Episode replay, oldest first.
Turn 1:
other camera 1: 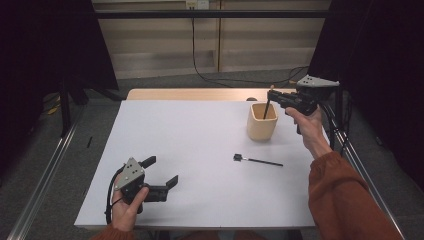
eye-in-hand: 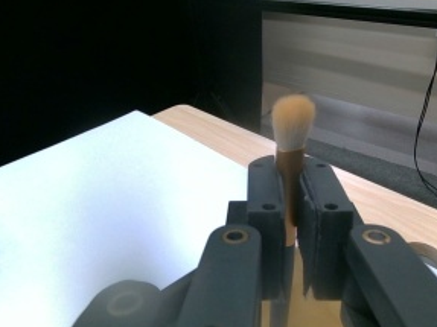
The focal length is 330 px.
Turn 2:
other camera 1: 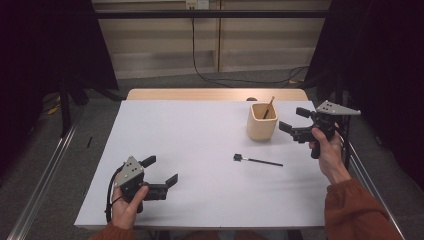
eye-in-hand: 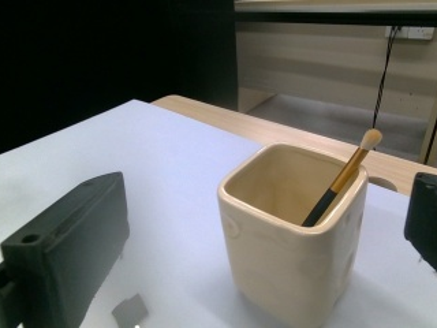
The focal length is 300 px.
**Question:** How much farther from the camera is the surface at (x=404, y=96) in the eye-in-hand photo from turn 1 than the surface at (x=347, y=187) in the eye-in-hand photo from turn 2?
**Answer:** 1.10 meters

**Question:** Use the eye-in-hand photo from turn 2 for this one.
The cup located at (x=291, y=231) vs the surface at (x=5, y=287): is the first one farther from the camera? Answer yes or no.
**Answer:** yes

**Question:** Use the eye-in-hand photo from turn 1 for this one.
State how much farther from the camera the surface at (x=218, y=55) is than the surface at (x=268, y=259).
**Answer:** 1.38 meters

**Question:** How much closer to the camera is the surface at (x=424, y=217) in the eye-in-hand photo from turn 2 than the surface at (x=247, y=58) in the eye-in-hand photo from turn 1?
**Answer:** 1.26 meters

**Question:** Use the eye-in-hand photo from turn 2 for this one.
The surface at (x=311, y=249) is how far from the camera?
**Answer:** 0.16 meters

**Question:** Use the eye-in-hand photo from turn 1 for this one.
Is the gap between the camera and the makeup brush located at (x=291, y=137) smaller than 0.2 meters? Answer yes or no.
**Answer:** yes

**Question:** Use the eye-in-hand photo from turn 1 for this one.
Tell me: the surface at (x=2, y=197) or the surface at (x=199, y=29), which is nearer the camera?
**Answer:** the surface at (x=2, y=197)

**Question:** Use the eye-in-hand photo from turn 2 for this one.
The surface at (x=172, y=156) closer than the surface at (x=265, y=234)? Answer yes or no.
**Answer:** no

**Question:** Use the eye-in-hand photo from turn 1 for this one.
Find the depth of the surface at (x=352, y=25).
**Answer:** 1.32 meters

